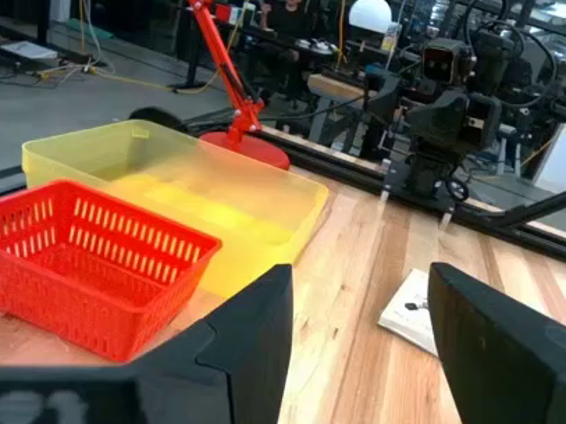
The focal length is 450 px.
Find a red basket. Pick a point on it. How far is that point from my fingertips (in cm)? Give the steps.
Where the fingertips would meet: pixel (365, 284), depth ≈ 11.0 cm
Red basket: pixel (73, 259), depth ≈ 36.8 cm
Ahead = object depth − fingertip depth = 36.8 − 11.0 = 25.8 cm
Right of the fingertips ≈ -21.6 cm
Down from the fingertips ≈ 2.5 cm
Total distance = √(ahead² + right² + down²) = √(25.8² + (-21.6)² + 2.5²) = 33.7 cm
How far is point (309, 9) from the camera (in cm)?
366.7
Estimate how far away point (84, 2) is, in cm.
454.2
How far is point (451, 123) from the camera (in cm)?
53.8
